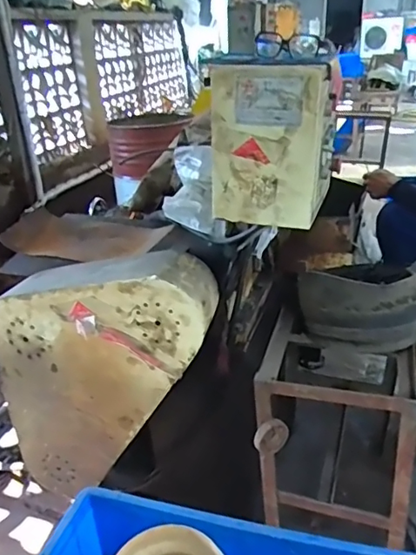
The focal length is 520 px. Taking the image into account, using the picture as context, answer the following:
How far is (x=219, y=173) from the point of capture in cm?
100.8

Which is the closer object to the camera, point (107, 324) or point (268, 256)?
point (107, 324)

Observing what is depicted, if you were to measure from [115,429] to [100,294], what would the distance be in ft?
1.310

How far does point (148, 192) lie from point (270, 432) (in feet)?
3.005

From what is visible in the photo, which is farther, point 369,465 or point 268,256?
point 369,465

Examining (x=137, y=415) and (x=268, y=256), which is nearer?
(x=137, y=415)

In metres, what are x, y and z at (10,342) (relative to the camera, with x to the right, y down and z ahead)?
(-0.494, 0.163, 1.298)

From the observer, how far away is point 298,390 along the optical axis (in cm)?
123.7

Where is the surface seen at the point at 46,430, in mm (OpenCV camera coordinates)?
(-445, 422, 1427)

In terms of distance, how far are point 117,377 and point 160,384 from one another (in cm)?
12.1

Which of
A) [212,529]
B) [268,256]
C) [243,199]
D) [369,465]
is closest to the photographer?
[212,529]

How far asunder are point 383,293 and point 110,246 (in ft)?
2.404

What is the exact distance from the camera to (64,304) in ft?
3.951

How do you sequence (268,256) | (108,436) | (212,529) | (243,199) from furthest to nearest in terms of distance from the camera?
1. (268,256)
2. (108,436)
3. (243,199)
4. (212,529)

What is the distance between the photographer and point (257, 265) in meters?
1.501

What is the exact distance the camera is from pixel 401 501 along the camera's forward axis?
125.0 cm

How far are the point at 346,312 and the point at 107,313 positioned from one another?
23.02 inches

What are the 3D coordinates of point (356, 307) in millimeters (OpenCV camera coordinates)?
(365, 73, 1271)

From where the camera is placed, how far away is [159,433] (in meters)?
1.515

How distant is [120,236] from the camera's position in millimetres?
1464

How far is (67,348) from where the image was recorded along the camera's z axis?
1257mm

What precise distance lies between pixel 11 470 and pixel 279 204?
4.481 feet

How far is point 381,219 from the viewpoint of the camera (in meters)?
1.521
